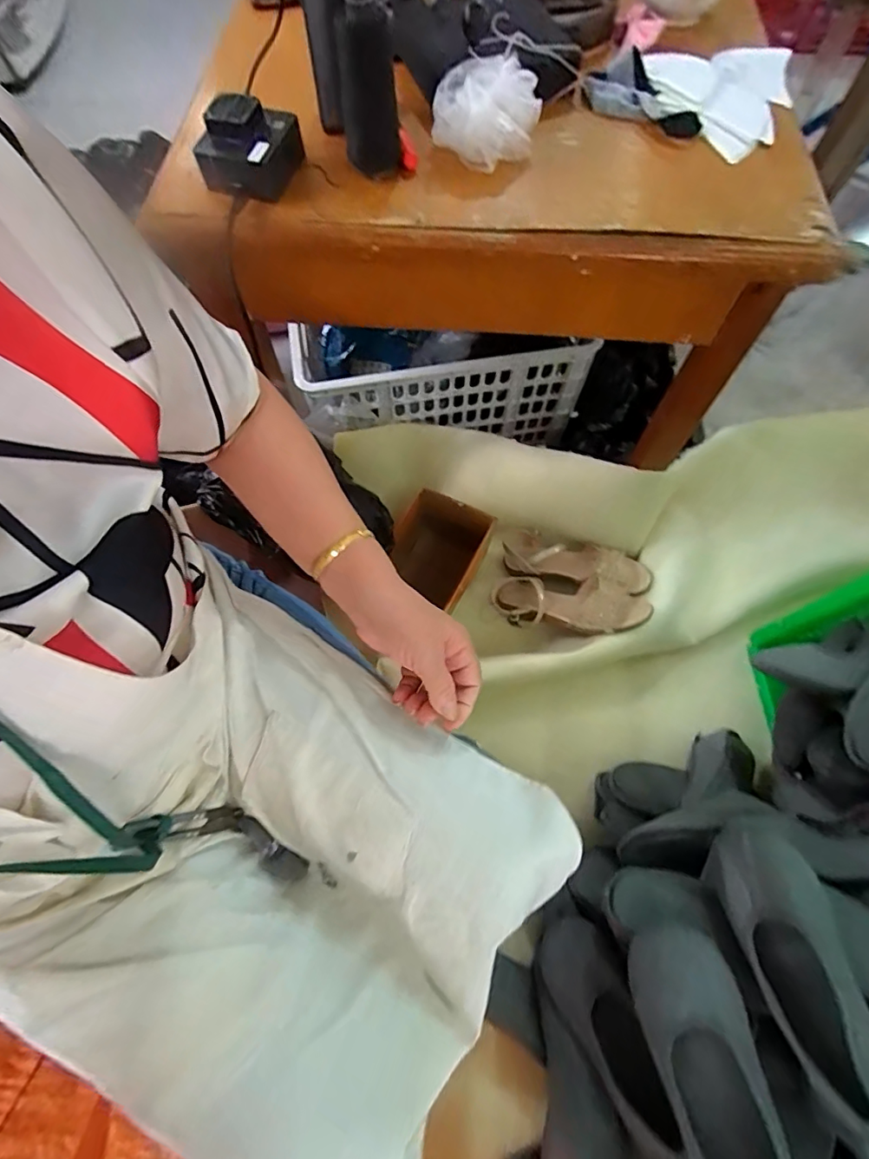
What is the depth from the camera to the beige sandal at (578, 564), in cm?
88.0
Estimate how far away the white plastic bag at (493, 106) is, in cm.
46.3
